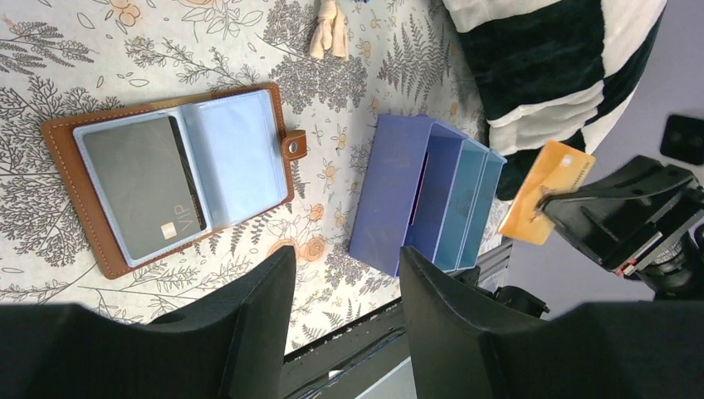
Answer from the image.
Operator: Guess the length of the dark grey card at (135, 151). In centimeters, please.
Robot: 8.3
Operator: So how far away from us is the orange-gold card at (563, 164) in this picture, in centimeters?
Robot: 28.8
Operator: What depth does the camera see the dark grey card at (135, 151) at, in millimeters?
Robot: 221
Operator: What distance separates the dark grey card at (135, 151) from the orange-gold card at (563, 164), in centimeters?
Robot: 31.4
